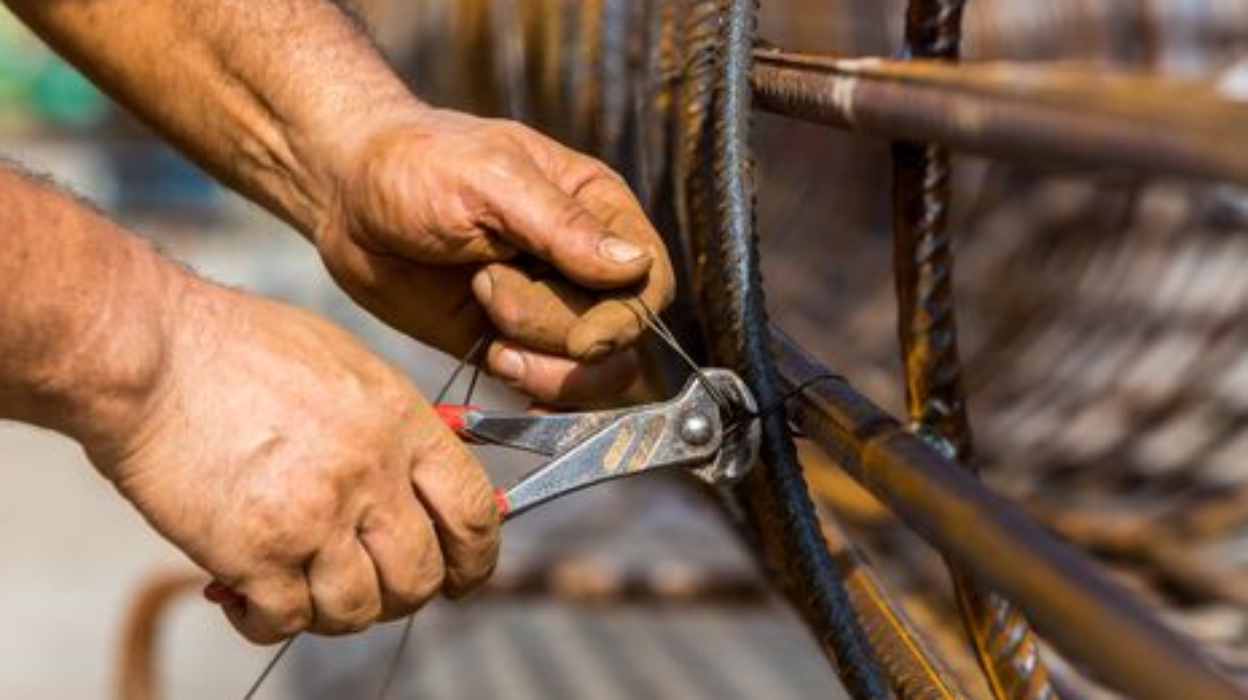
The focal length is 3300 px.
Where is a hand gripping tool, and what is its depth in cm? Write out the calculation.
Position in the image: (613, 443)
Edges: (205, 594), (758, 411)
Apparent size = √((758 − 205)² + (594 − 411)²) = 582 px
Physical size ≈ 21.5 cm
Distance from the camera = focal length × physical size / apparent size = 3300 × 21.5 / 582 = 121.9 cm
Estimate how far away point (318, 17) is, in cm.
143.9
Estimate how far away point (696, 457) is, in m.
1.210
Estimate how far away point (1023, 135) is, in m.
0.959
